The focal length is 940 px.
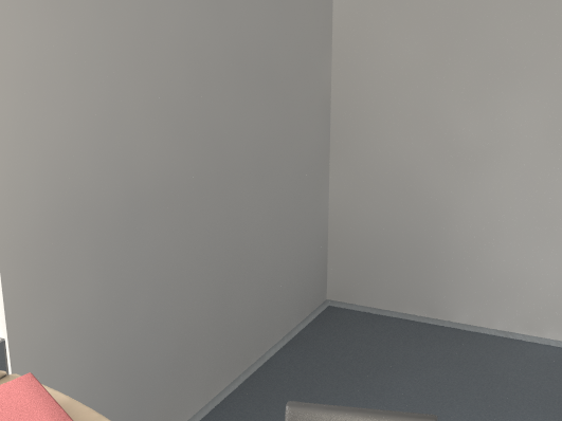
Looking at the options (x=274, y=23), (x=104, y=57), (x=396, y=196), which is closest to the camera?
(x=104, y=57)

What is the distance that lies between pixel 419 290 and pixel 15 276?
326cm

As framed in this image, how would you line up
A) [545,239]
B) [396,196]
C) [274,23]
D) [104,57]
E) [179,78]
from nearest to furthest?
[104,57] → [179,78] → [274,23] → [545,239] → [396,196]

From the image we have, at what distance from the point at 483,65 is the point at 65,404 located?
411 cm

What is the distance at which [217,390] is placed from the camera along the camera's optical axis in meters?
5.16

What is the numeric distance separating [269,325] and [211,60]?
1769 millimetres

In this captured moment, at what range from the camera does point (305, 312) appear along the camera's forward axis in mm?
6180

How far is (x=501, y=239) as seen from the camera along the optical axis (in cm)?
584

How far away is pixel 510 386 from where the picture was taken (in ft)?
17.4

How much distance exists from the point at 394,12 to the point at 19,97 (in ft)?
9.63

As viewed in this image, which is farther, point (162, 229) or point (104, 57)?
point (162, 229)

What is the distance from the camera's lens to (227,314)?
16.9 ft

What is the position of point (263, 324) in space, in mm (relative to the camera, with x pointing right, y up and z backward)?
(-107, -681, -5595)

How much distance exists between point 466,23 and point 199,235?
2117 millimetres

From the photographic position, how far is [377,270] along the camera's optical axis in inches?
247

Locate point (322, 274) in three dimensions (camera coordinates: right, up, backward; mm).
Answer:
(282, -436, -6366)

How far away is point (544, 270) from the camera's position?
5766 mm

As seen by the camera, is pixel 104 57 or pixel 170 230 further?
pixel 170 230

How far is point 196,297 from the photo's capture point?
482 cm

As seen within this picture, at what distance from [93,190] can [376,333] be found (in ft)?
8.73

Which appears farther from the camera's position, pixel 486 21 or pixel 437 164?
pixel 437 164

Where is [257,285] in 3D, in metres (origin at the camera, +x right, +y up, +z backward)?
(-0.13, -0.43, -5.46)

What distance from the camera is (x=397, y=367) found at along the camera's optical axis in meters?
5.55
